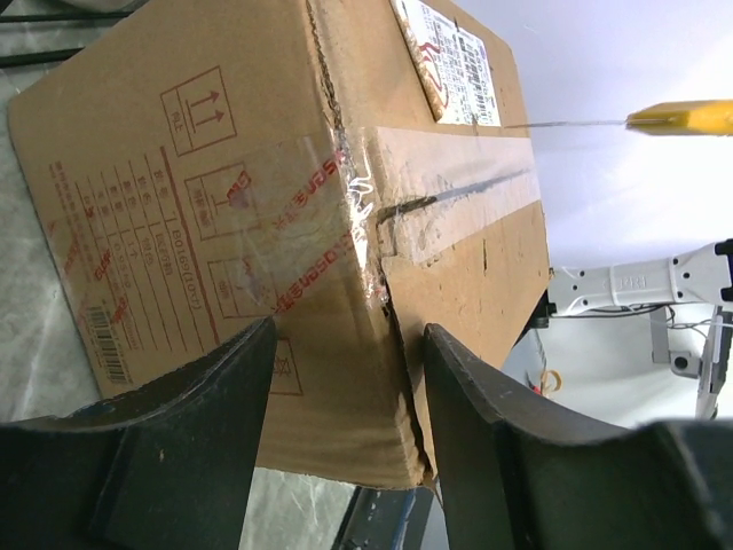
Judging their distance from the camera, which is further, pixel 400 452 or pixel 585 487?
pixel 400 452

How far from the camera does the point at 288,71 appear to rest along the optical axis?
128mm

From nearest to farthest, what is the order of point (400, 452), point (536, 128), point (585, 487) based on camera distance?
point (585, 487) → point (400, 452) → point (536, 128)

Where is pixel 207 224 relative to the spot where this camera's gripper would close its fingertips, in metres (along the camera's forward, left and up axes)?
(0.009, 0.050, 0.037)

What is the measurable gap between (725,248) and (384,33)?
469 mm

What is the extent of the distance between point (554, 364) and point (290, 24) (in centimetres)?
129.3

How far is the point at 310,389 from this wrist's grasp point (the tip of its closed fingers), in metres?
0.024

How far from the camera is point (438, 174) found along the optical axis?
0.595 feet

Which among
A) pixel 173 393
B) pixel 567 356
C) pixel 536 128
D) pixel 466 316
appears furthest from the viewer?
pixel 567 356

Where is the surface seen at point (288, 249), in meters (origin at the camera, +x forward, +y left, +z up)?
(0.143, 0.024, 0.009)

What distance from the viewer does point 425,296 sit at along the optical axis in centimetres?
15.9

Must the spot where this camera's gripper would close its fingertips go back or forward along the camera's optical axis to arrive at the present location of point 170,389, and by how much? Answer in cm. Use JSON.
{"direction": "back", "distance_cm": 6.3}

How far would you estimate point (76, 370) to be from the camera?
0.761 ft

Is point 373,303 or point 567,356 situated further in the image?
point 567,356

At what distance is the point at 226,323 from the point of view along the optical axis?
166 millimetres

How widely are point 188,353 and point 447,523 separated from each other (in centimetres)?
12.4

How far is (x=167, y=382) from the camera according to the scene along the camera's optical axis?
0.091m

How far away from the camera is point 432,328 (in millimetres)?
137

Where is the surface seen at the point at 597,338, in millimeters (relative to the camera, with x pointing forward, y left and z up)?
(1172, -611, -160)

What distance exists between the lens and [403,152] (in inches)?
6.20

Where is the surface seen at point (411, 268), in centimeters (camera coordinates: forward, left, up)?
(15.3, -1.6, 0.3)

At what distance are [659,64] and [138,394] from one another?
0.803 meters

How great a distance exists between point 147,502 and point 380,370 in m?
0.079

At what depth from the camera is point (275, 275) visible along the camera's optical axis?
0.485 ft

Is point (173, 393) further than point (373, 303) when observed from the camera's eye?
No

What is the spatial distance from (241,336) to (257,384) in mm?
14

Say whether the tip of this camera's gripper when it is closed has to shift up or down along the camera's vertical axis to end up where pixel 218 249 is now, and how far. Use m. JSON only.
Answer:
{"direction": "up", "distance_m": 0.028}
